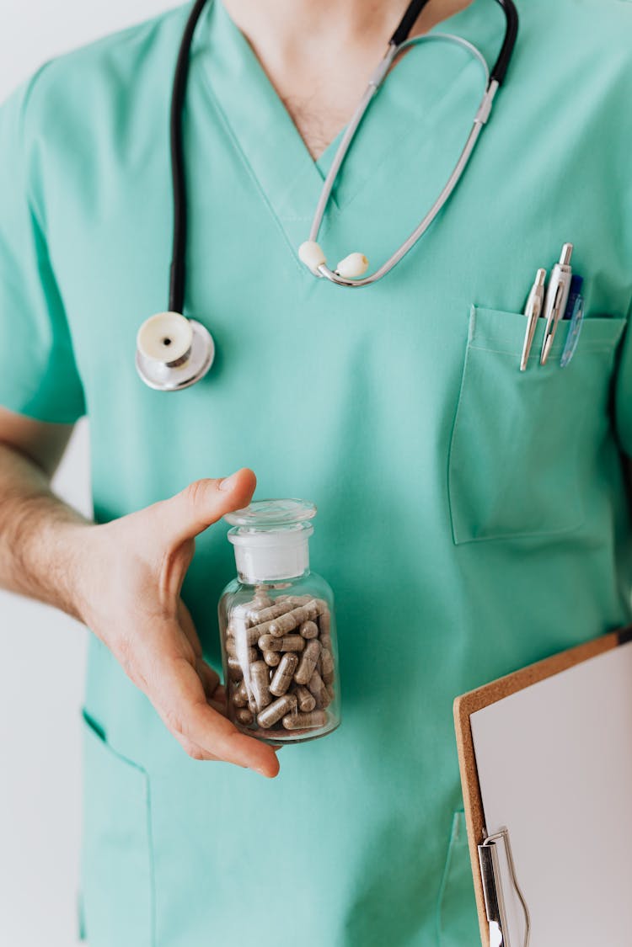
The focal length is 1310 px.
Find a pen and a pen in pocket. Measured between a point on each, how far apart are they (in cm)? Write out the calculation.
Pen: at (556, 298), depth ~ 71.1 cm
Pen in pocket: at (532, 315), depth ~ 70.9 cm
Difference across the image ~ 1.6 cm
Depth difference = 71.1 - 70.9 = 0.2 cm
Total distance = sqrt(difference across the image**2 + depth difference**2) = sqrt(1.6**2 + 0.2**2) = 1.6 cm
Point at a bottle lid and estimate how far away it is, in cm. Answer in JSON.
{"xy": [271, 539], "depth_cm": 65.9}
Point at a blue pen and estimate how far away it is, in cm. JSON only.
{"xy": [574, 319], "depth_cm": 71.8}
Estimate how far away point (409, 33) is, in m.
0.751
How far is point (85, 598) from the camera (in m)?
0.730
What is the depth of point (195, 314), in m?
0.739
